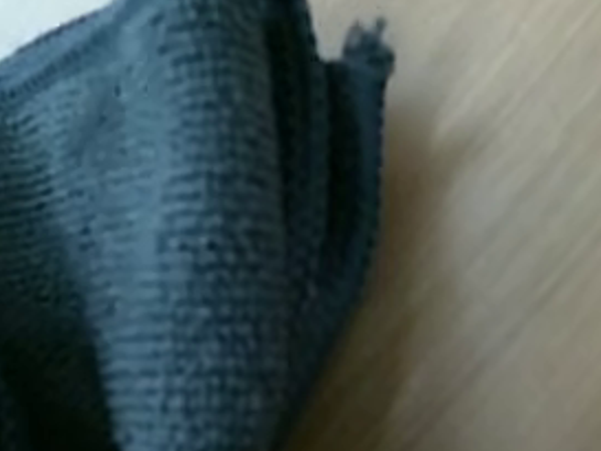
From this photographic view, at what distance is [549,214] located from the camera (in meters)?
0.11

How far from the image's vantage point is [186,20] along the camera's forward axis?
0.335ft

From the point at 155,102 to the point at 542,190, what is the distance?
50mm

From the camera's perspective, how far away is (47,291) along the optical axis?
0.12 m

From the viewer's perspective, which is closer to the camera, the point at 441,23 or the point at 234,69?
the point at 234,69

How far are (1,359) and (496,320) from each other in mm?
68

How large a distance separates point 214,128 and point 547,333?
48mm

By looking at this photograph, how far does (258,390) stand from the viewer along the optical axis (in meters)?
0.10

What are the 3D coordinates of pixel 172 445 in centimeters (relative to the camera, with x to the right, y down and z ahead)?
(-1.4, 2.4, 9.1)

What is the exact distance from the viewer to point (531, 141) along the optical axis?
11.3 centimetres

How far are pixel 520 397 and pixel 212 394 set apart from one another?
4.0 centimetres

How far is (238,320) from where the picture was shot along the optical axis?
0.09m

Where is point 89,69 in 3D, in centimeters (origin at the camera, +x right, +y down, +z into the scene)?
(-2.9, -2.1, 11.7)

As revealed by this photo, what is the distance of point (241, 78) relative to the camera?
0.333ft

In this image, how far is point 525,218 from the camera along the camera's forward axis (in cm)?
11.1

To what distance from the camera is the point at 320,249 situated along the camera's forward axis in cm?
11.5

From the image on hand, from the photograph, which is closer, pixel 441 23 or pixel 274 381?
pixel 274 381

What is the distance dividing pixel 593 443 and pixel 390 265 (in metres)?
0.04

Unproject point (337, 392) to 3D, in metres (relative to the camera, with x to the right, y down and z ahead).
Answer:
(0.005, 0.024, 0.119)

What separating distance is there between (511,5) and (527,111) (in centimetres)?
1.6
